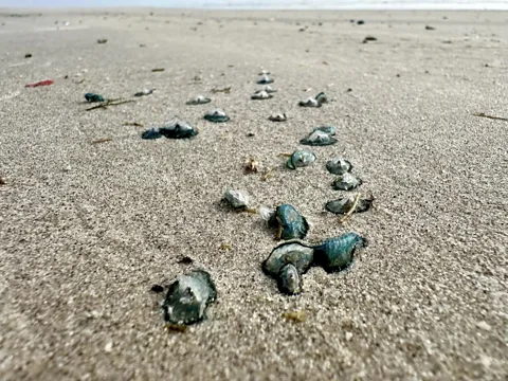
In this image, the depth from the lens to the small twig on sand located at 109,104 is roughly 1.004 m.
